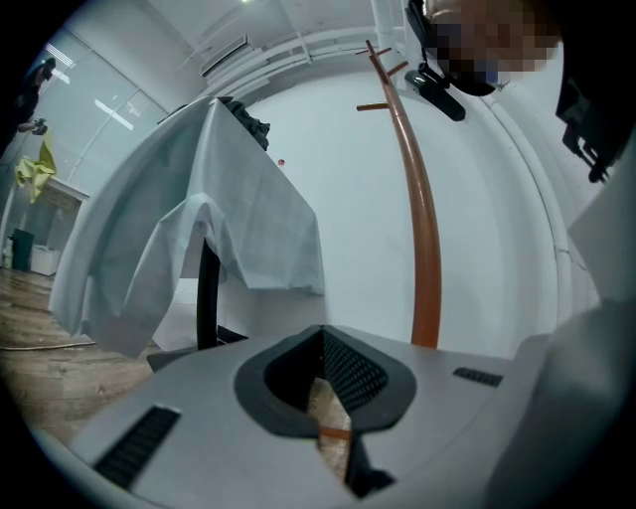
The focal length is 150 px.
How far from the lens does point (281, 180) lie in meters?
0.416

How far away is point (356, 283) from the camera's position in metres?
0.619

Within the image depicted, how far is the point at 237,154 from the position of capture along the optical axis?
24.5cm

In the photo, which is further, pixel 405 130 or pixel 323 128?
pixel 323 128

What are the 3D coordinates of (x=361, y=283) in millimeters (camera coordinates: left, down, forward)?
(-167, 116, 613)

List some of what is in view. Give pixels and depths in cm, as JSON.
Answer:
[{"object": "pale sheet", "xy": [200, 229], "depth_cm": 13.4}, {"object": "pole", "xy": [420, 229], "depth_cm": 16.7}]

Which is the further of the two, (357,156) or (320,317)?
(357,156)

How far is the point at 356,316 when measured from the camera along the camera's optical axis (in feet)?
1.948

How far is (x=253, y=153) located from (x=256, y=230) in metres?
0.183

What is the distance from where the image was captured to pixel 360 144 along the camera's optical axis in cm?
73.4

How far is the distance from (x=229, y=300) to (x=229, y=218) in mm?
724

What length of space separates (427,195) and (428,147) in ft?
2.668

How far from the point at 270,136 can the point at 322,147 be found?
0.536m

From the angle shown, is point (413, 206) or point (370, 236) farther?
point (370, 236)

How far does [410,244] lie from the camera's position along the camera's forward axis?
57.9cm

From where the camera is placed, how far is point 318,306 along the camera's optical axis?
64.4 centimetres

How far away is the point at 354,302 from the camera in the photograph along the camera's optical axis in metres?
0.607

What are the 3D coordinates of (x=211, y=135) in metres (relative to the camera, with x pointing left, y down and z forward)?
(0.172, -0.189, 0.163)
